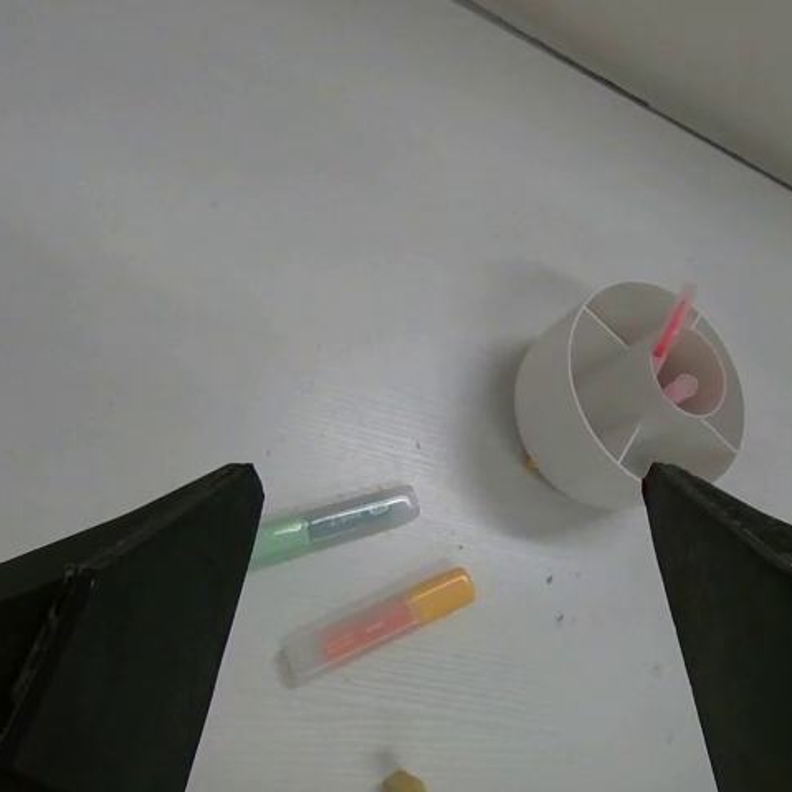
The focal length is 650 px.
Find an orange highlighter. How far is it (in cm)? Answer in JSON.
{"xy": [313, 652], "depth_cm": 36.1}
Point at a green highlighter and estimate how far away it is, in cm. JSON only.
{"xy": [291, 536], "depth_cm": 36.9}
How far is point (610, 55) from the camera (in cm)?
63.6
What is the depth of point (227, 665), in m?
0.35
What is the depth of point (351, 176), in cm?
47.6
